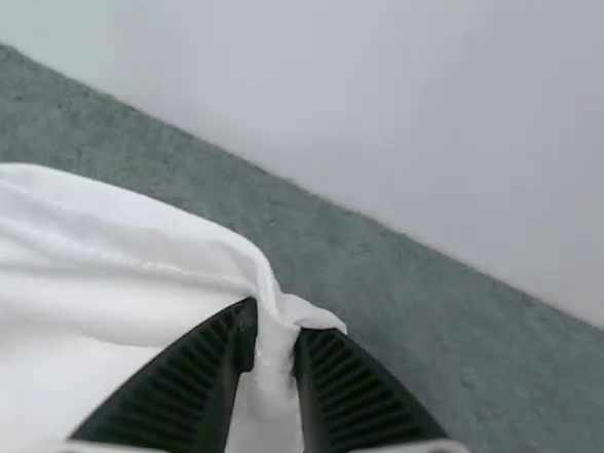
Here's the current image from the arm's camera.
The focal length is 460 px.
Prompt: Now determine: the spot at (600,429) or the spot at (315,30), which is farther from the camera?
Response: Between the spot at (600,429) and the spot at (315,30), the object deeper in the scene is the spot at (600,429).

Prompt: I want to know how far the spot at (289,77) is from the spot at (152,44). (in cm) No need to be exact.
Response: Taking depth into account, the spot at (289,77) and the spot at (152,44) are 13 centimeters apart.

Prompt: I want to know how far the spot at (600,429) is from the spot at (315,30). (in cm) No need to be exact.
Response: The segment joining the spot at (600,429) and the spot at (315,30) has a length of 48 centimeters.

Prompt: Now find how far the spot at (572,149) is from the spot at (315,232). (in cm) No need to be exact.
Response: A string stretched from the spot at (315,232) to the spot at (572,149) would measure 25 centimeters.

